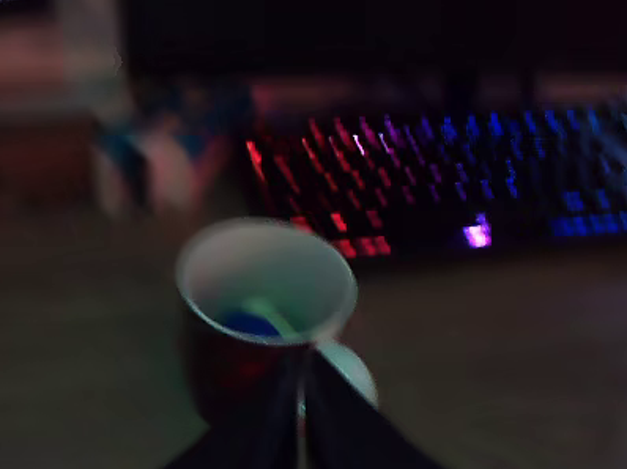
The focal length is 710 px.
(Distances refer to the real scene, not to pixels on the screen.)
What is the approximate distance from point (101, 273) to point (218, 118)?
138 millimetres

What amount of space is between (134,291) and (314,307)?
0.12 meters

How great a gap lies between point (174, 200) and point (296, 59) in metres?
0.14

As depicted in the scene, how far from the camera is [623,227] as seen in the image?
0.50 m

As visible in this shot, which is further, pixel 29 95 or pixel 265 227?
pixel 29 95

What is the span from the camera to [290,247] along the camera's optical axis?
0.36 m

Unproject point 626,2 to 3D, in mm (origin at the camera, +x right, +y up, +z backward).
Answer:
(187, 140, -439)

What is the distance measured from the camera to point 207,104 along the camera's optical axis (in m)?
0.50

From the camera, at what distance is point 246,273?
1.219ft

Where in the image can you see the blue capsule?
(252, 326)

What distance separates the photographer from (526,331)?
1.453ft

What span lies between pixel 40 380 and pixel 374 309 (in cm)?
19.6

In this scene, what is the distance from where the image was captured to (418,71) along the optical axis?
438mm

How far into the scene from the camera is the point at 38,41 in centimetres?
47.8

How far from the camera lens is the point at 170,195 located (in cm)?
48.3

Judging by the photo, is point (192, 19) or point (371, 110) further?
point (371, 110)

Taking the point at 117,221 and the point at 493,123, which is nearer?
the point at 117,221

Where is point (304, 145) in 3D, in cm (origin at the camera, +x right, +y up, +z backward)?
(-0.6, 6.2, -49.5)
